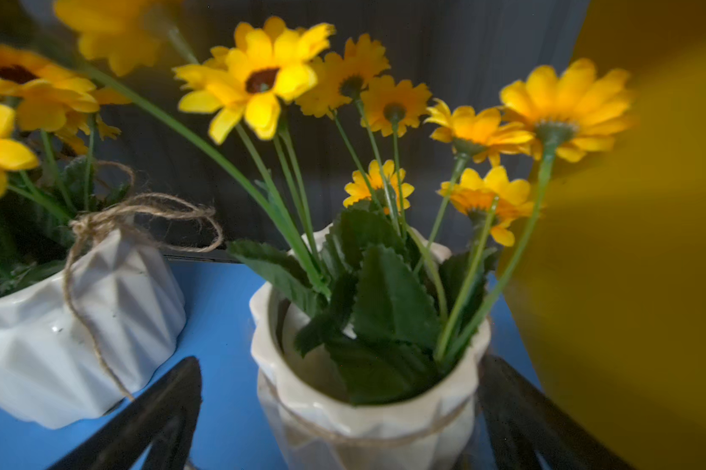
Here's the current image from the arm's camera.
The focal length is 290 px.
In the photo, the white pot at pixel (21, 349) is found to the left of the gripper.
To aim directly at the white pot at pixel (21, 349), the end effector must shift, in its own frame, down.
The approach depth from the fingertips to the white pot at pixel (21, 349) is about 2.8 centimetres.
